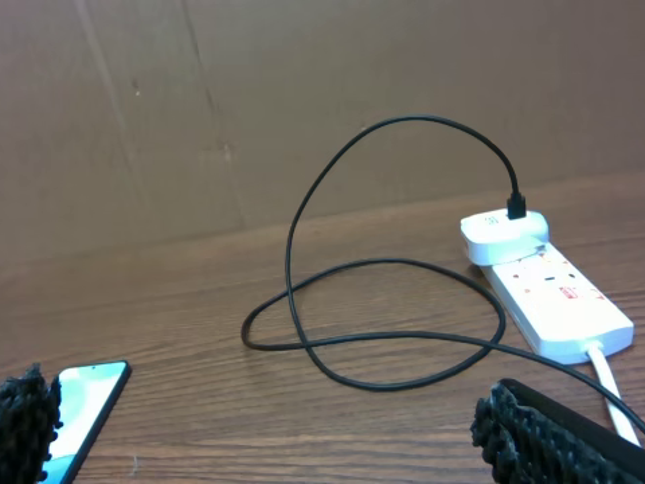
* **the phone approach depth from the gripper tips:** 23.3cm
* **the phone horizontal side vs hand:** left
